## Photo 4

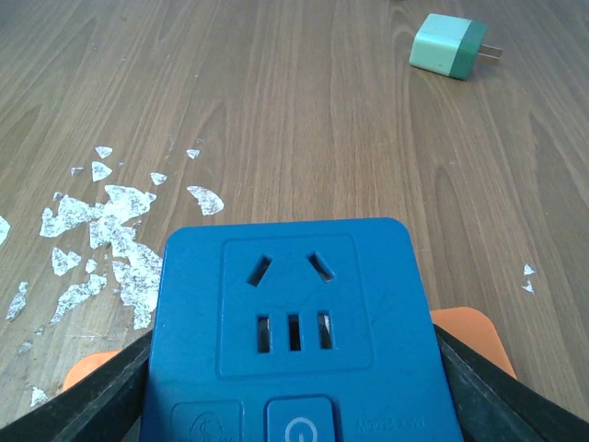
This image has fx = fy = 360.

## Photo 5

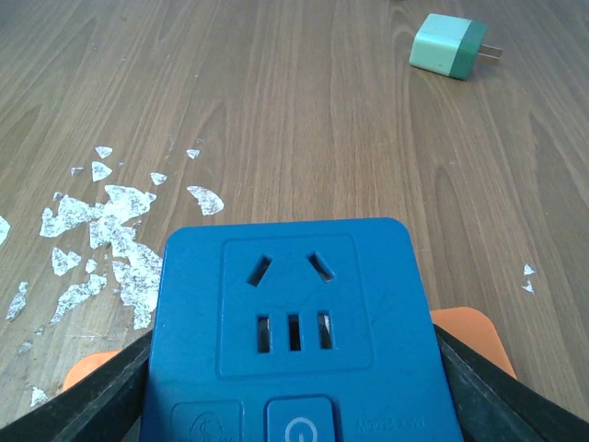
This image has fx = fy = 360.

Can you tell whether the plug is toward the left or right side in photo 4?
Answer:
Right
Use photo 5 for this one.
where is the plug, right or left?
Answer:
Right
